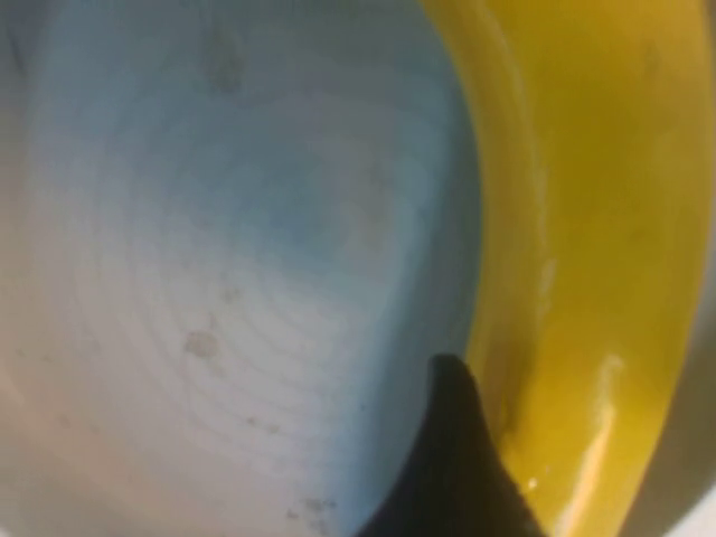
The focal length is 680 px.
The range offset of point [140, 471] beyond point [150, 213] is 0.026 m.
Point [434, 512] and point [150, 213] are 0.100 m apart.
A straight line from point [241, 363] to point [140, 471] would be 0.041 m long.
